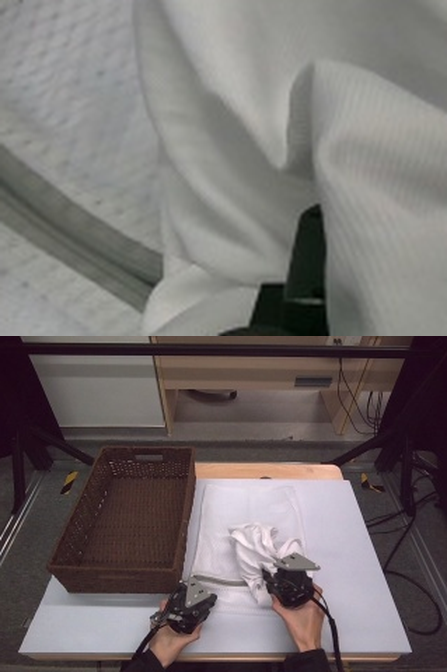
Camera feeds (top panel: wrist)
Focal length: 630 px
* **measured depth of the garment at (x=402, y=50):** 86 mm
* **extra camera distance point (x=38, y=4) compared to point (x=245, y=125):** 115 mm
* **point (x=357, y=245) depth estimate:** 74 mm
* **larger camera distance point (x=439, y=302) or point (x=181, y=148):** point (x=181, y=148)
* **depth at point (x=133, y=331):** 141 mm
